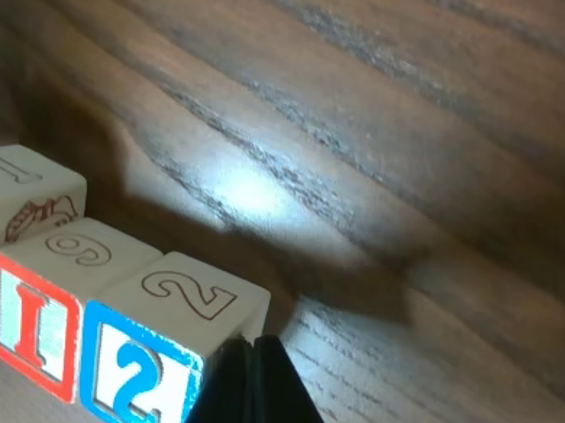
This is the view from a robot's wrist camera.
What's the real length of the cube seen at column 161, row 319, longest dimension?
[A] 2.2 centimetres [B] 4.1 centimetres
[B]
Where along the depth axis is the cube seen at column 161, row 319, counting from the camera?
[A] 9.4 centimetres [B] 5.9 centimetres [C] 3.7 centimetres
[A]
